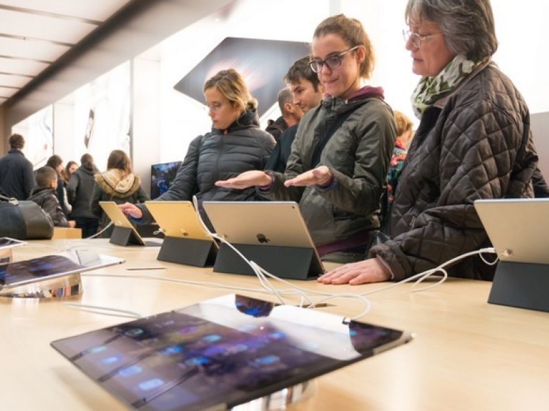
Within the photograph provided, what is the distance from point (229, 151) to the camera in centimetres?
227

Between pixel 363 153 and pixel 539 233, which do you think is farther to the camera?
pixel 363 153

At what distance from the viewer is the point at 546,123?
2.56 m

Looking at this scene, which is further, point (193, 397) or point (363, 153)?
point (363, 153)

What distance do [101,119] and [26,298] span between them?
7.29 metres

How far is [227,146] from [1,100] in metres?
10.6

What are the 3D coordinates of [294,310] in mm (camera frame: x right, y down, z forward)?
(18, 97, 518)

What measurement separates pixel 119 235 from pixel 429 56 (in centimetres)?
149

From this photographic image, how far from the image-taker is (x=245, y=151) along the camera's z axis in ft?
7.42

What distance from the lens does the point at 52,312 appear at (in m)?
0.84

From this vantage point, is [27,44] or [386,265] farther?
[27,44]

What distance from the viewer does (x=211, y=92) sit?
226 centimetres

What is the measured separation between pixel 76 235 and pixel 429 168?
2.94 m

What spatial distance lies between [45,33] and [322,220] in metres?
6.33

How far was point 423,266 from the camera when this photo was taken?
110cm

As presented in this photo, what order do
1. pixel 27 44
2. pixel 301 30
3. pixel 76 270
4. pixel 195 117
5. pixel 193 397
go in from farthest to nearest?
pixel 27 44 → pixel 195 117 → pixel 301 30 → pixel 76 270 → pixel 193 397

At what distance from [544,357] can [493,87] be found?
69 cm

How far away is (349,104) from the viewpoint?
1633 mm

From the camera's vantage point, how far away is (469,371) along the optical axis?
502mm

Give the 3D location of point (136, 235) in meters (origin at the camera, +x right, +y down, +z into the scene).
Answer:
(-0.53, 0.12, 2.22)

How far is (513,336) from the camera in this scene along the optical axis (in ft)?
2.11

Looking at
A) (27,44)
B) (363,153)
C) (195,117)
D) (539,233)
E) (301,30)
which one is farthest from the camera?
(27,44)

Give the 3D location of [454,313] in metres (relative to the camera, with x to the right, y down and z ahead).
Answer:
(0.26, 0.15, 0.79)
